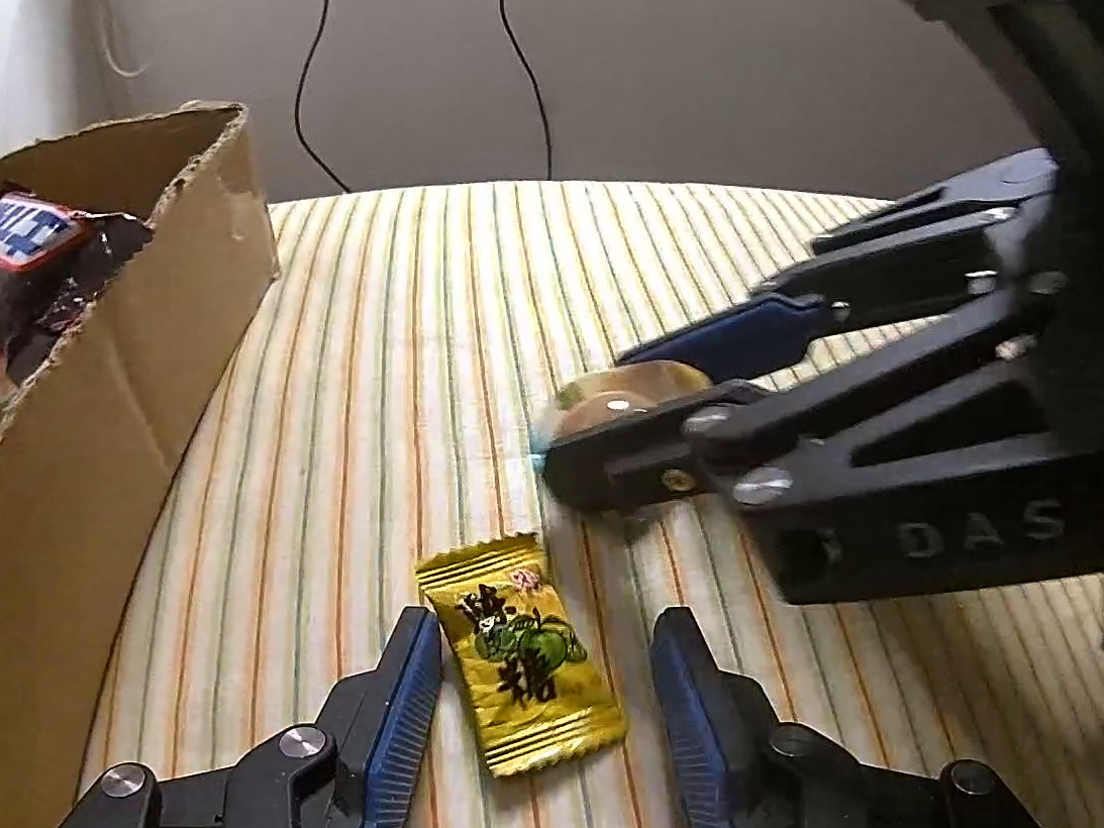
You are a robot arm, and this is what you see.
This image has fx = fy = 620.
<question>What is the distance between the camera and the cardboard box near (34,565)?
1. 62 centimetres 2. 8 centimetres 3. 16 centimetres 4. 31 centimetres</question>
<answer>2</answer>
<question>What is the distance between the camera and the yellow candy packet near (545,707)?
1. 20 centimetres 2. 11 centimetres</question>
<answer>2</answer>
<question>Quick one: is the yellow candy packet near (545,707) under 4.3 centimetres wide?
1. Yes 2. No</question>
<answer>1</answer>
